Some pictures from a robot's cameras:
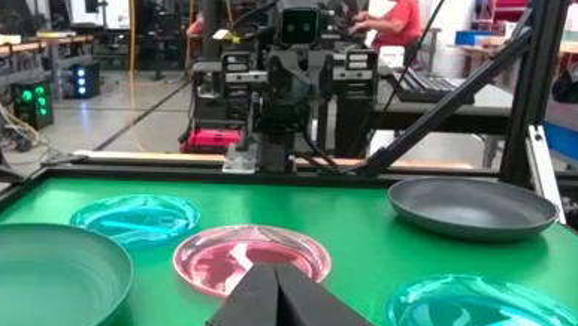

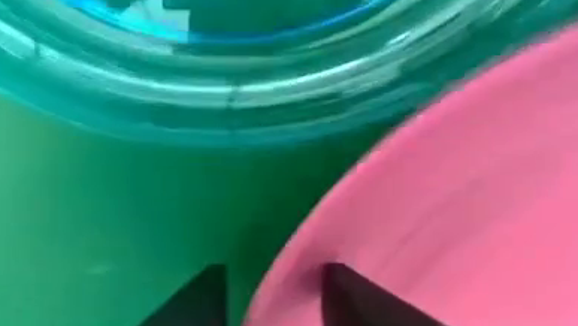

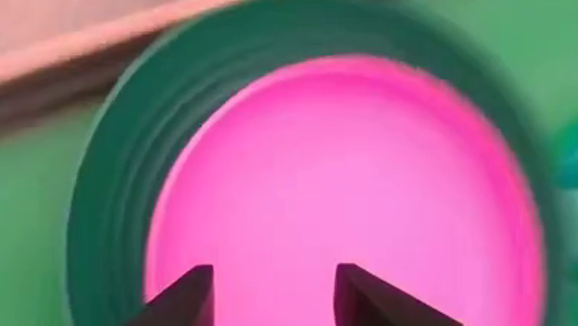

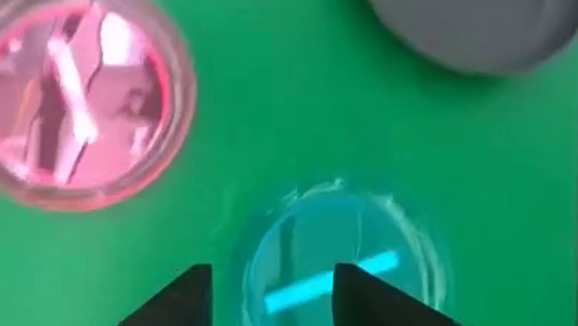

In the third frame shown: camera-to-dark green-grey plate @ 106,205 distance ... 18.9 cm.
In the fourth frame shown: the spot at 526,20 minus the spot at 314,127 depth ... 7.5 cm.
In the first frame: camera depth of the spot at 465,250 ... 56.6 cm.
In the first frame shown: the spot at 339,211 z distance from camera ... 66.6 cm.
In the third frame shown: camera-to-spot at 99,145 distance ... 19.1 cm.
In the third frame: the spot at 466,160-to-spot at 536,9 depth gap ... 8.1 cm.
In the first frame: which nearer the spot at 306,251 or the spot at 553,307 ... The spot at 553,307.
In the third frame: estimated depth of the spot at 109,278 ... 18.4 cm.
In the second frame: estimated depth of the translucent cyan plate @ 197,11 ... 9.5 cm.
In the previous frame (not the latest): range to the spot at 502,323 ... 25.3 cm.
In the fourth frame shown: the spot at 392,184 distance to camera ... 36.9 cm.
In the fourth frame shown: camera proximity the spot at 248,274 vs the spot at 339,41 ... The spot at 248,274.
